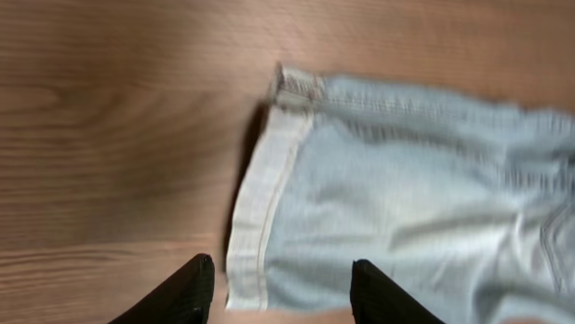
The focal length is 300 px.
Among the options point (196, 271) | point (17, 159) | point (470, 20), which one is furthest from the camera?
point (470, 20)

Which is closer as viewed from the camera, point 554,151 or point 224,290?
point 224,290

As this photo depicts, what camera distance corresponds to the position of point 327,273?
1.022 feet

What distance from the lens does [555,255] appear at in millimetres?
396

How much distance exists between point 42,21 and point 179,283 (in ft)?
0.69

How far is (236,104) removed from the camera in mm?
235

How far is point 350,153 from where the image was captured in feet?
0.90

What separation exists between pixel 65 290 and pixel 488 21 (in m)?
0.43

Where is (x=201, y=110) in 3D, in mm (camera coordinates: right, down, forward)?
(-65, -39, 229)

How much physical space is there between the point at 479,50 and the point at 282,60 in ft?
0.60

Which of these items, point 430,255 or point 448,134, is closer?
point 448,134

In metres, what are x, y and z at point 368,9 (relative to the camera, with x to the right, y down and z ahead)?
(0.064, -0.119, 0.237)

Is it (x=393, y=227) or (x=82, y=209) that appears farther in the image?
(x=393, y=227)

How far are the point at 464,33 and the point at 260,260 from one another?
27.5cm

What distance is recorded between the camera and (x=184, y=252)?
264 mm

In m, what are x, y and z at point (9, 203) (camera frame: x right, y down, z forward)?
(-0.202, 0.030, 0.216)

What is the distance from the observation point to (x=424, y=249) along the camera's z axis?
33.6cm

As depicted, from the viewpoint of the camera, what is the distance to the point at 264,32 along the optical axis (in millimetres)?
223

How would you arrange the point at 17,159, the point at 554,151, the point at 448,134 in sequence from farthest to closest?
the point at 554,151
the point at 448,134
the point at 17,159

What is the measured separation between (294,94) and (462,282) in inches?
12.41

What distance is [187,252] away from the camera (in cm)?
26.4

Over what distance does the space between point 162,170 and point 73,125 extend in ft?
0.22

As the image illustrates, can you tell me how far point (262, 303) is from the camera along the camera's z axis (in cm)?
30.2
